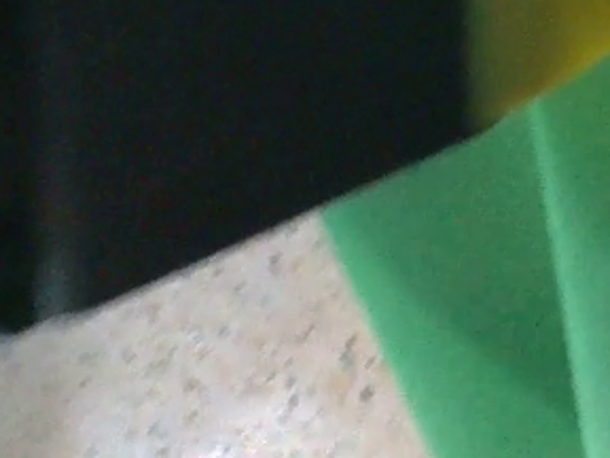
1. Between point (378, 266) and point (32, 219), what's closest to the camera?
Point (32, 219), I think.
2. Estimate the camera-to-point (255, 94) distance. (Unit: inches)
It's about 2 in away.
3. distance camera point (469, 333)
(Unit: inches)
It's roughly 5 in from the lens.
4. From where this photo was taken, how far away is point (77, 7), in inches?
2 in or so.
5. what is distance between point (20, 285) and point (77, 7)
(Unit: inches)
Around 1 in.
